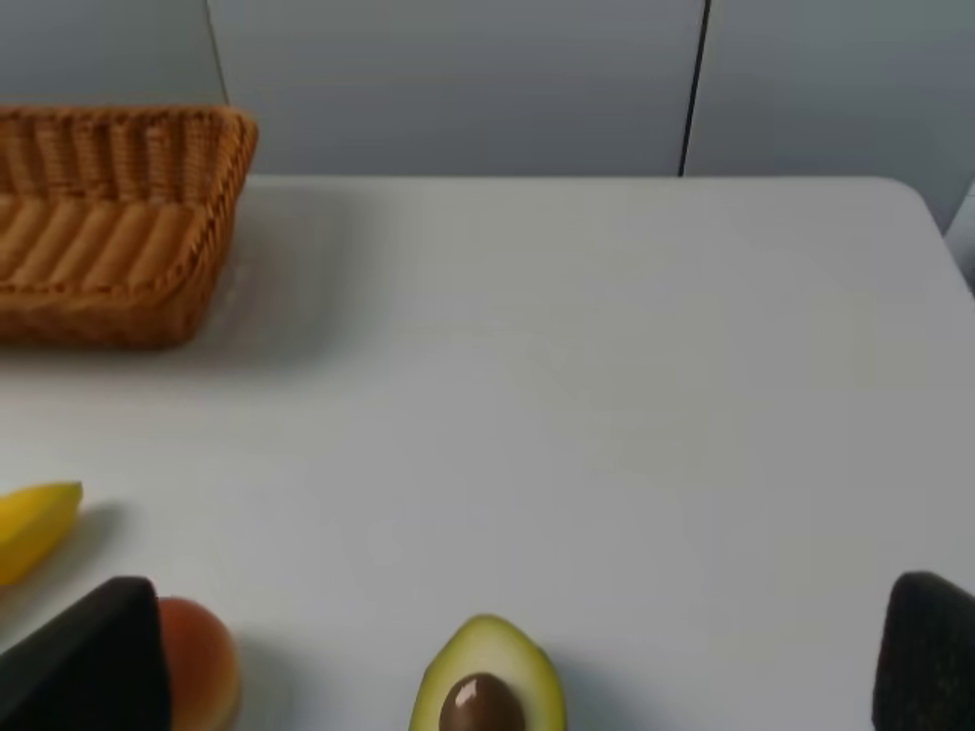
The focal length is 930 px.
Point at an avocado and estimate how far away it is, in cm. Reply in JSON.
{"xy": [492, 681], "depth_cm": 37.0}
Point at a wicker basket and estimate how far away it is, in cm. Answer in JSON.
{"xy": [119, 197], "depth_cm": 64.1}
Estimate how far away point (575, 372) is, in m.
0.543
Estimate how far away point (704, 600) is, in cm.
44.4
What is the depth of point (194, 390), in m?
0.532
